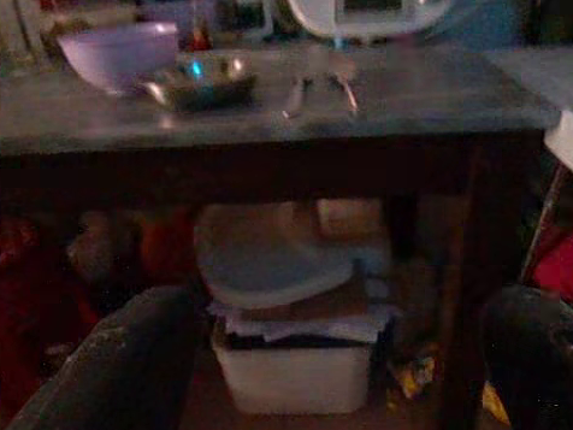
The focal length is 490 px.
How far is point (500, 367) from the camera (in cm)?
9.4
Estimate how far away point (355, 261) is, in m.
0.982
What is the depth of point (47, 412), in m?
0.061
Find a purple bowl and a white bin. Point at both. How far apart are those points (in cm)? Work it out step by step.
Purple bowl: at (110, 62), depth ≈ 54.6 cm
White bin: at (273, 381), depth ≈ 97.1 cm
Difference across the image ≈ 46.7 cm
Depth difference = 97.1 - 54.6 = 42.5 cm
Straight-line distance = √(difference across the image² + depth difference²) = √(46.7² + 42.5²) = 63.1 cm
